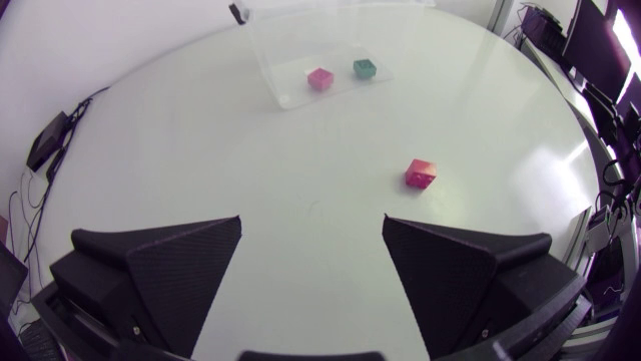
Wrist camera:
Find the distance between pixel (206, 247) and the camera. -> Seen from the camera, pixel (206, 247) lies at a depth of 73 millimeters.
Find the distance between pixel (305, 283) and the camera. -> Seen from the camera, pixel (305, 283) lies at a depth of 221 millimeters.
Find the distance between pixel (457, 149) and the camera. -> Seen from the camera, pixel (457, 149) lies at a depth of 305 millimeters.
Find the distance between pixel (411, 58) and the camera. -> Seen from the camera, pixel (411, 58) lies at a depth of 434 millimeters.
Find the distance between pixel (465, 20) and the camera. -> Seen from the camera, pixel (465, 20) lies at a depth of 636 millimeters.
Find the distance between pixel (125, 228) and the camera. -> Seen from the camera, pixel (125, 228) lies at a depth of 250 millimeters.
